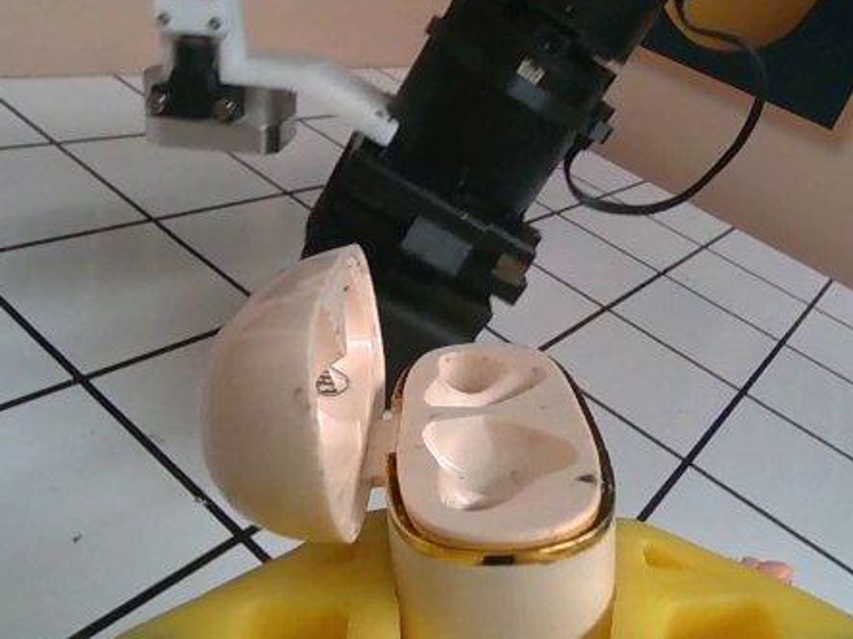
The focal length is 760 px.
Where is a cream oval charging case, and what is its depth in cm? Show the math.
Location: (488, 455)
Opposite edges: (204, 386), (583, 408)
Size in the image = √((583 − 204)² + (408 − 386)²) = 380 px
Actual size ≈ 4.0 cm
Distance = focal length × actual size / size in the image = 760 × 4.0 / 380 = 8.0 cm
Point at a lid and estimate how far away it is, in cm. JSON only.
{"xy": [295, 383], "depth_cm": 6.5}
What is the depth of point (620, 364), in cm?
44.8
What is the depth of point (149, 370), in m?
0.32
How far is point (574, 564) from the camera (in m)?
0.06
